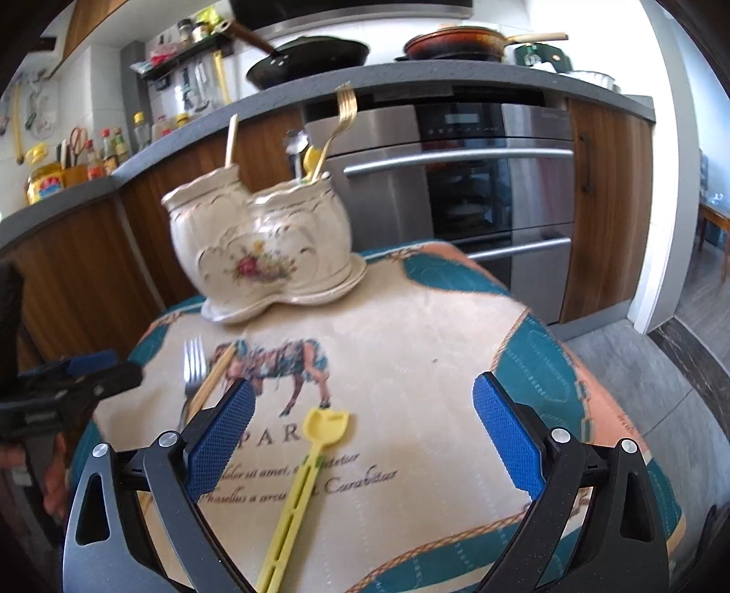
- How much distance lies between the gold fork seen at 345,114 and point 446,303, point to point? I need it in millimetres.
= 210
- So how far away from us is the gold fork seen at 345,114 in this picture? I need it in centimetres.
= 23.7
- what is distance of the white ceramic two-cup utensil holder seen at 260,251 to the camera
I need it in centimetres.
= 22.9
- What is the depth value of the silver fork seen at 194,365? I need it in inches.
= 9.0
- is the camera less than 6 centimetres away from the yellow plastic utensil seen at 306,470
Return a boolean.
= False
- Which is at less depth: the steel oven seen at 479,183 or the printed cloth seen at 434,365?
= printed cloth
